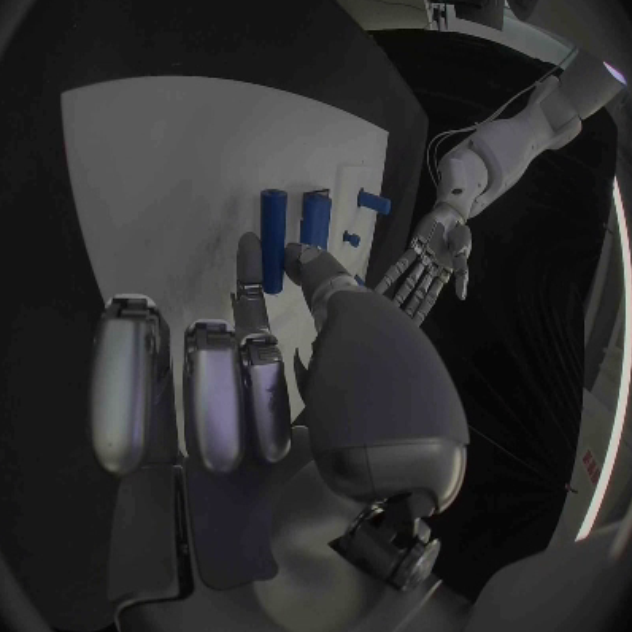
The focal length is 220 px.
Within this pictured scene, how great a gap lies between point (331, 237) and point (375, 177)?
0.15 m

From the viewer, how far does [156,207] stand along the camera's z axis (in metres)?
0.10

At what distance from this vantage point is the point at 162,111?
0.08m

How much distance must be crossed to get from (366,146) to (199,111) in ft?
0.84

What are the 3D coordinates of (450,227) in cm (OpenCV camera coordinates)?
(25.2, -12.7, 34.4)

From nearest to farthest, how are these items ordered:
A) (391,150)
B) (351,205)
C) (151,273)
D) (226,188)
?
(151,273)
(226,188)
(351,205)
(391,150)

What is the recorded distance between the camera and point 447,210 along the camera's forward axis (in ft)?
1.15

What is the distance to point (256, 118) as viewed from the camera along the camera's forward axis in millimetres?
134

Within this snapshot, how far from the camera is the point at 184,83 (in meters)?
0.08

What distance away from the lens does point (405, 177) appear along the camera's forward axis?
498mm

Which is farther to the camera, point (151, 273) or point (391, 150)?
point (391, 150)

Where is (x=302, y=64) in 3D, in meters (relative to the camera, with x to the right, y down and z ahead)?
(-0.007, -0.186, 0.144)

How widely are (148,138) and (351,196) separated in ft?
0.85

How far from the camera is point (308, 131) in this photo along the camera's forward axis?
0.18 metres

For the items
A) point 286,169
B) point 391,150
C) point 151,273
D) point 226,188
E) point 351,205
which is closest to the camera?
point 151,273

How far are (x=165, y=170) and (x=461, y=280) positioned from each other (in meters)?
0.35

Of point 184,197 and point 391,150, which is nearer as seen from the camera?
point 184,197

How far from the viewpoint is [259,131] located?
0.14 m

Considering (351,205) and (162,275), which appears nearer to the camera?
(162,275)

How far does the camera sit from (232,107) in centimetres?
11.5

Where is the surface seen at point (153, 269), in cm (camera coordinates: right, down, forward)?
(-10.7, -2.4, 11.4)

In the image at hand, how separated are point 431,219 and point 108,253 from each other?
445mm

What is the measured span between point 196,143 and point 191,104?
0.02 metres
